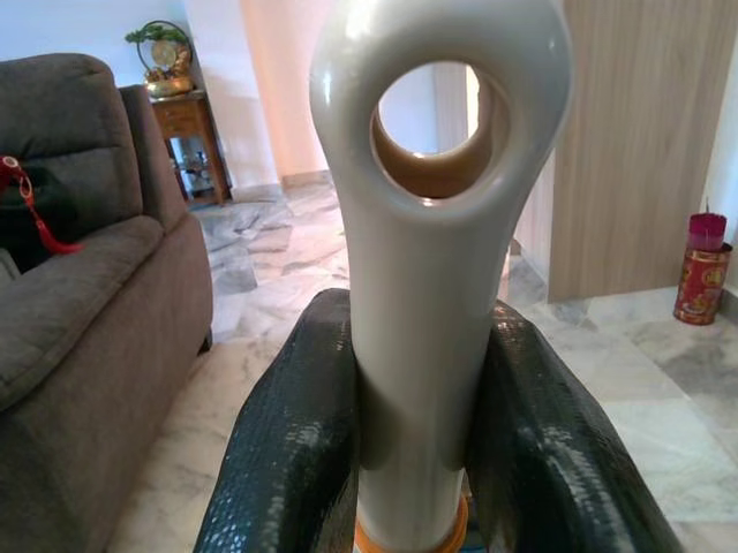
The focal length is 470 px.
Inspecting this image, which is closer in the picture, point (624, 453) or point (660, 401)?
point (624, 453)

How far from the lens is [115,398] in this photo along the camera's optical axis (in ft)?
2.862

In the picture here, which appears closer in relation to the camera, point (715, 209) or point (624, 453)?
point (624, 453)

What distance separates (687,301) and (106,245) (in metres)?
1.462

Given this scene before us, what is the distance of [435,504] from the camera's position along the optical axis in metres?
0.085

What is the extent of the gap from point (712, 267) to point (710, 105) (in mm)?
425

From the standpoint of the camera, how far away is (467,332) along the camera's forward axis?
0.206ft

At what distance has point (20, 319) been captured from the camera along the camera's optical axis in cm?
79.7

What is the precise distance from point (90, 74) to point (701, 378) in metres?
1.562

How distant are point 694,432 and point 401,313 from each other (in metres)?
1.197

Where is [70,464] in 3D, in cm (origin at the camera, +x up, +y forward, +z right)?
(-33.2, 81.1, -52.3)

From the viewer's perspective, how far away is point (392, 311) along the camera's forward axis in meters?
0.061

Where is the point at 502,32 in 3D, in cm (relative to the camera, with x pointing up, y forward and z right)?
(2.9, 5.6, 1.6)

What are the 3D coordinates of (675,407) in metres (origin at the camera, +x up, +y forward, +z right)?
(-0.302, 1.057, 0.684)

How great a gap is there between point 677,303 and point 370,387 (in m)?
1.529

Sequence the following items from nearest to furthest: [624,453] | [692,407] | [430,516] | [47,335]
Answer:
[624,453], [430,516], [47,335], [692,407]

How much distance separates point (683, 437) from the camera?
98.4 cm

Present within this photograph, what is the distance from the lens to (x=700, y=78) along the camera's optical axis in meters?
1.193

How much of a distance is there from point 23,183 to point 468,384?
1053 millimetres

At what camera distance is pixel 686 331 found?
1.293m

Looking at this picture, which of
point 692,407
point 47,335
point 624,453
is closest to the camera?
point 624,453

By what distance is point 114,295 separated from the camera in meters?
0.904

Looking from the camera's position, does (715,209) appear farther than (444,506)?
Yes
